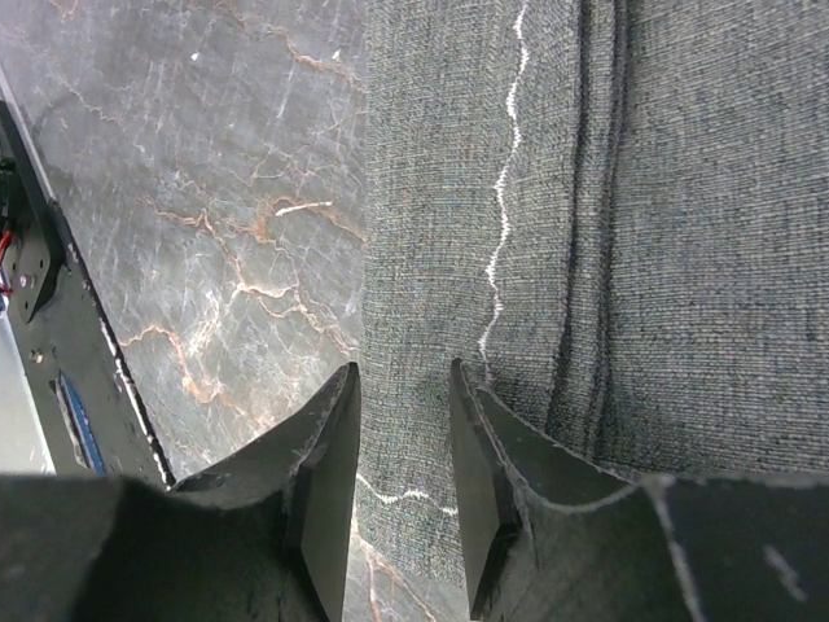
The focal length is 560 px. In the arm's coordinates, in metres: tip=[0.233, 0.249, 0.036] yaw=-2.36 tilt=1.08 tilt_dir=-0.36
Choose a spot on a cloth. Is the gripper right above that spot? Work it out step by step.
Cloth: pixel (666, 167)
Going straight down, the gripper lands at: (468, 370)
Error right in the image ≈ 0.059 m
Error up in the image ≈ 0.053 m
Image right, in the arm's axes = (cos(yaw), sin(yaw)) = (cos(-2.36), sin(-2.36)) = (-0.710, -0.704)
Image up, in the arm's axes = (-sin(yaw), cos(yaw)) = (0.704, -0.710)
Move = error right × image right + error up × image up = 0.059 × (-0.710, -0.704) + 0.053 × (0.704, -0.710) = (-0.005, -0.079) m
Goal = tip + move = (0.233, 0.249) + (-0.005, -0.079) = (0.228, 0.170) m
Length of the move = √((-0.005)² + (-0.079)²) = 0.079 m
Lined up (within 0.02 m)? 0.079 ≥ 0.02, so no
